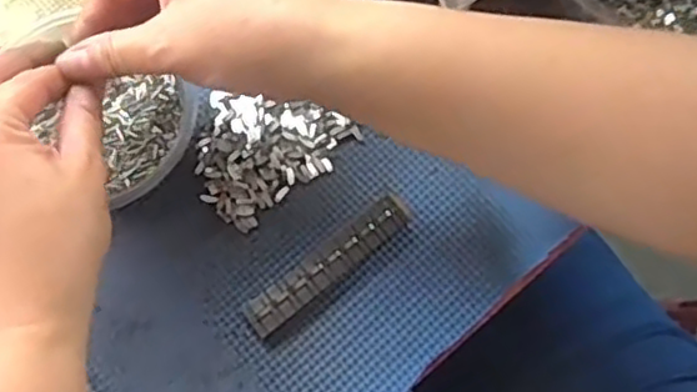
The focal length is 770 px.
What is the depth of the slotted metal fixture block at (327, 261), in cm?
40.5
